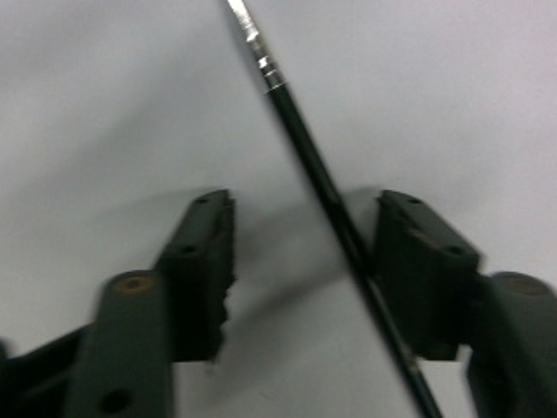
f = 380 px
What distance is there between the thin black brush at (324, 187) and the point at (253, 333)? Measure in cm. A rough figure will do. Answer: 5 cm.
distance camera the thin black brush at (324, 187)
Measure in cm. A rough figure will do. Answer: 10 cm.
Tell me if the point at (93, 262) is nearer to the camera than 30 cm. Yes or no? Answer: Yes.
